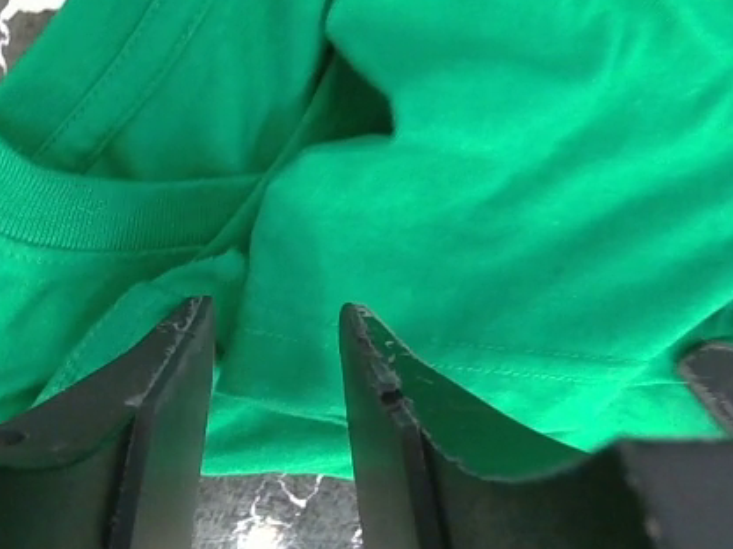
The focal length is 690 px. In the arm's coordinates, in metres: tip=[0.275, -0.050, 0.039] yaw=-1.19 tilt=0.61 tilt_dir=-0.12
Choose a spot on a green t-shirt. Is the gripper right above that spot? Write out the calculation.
Green t-shirt: at (507, 95)
Going straight down, the gripper lands at: (267, 309)
Gap right in the image ≈ 0.059 m
Gap up in the image ≈ 0.045 m
Image right, in the arm's axes = (cos(yaw), sin(yaw)) = (cos(-1.19), sin(-1.19)) = (0.372, -0.928)
Image up, in the arm's axes = (-sin(yaw), cos(yaw)) = (0.928, 0.372)
Move = gap right × image right + gap up × image up = 0.059 × (0.372, -0.928) + 0.045 × (0.928, 0.372) = (0.064, -0.038) m
Goal = tip + move = (0.275, -0.050) + (0.064, -0.038) = (0.339, -0.088) m
Length of the move = √(0.064² + (-0.038)²) = 0.074 m
Lined up (within 0.02 m)? 0.074 ≥ 0.02, so no
